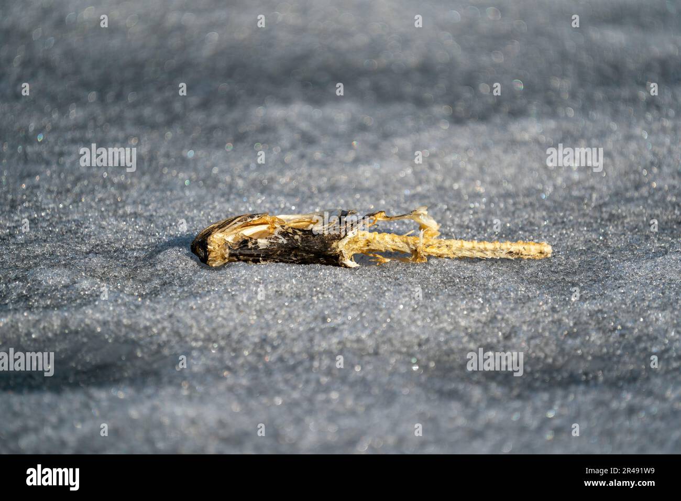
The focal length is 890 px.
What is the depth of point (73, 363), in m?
0.58
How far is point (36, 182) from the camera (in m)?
0.75
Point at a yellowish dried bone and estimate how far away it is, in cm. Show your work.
Position in the image: (342, 244)
Endpoints: (195, 239), (549, 244)
Span in pixels = √((549 - 195)² + (244 - 239)²) = 354 px
Actual span ≈ 25.0 cm
Distance = focal length · actual span / span in pixels = 890 · 25.0 / 354 = 62.9 cm
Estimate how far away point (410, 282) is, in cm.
63.3
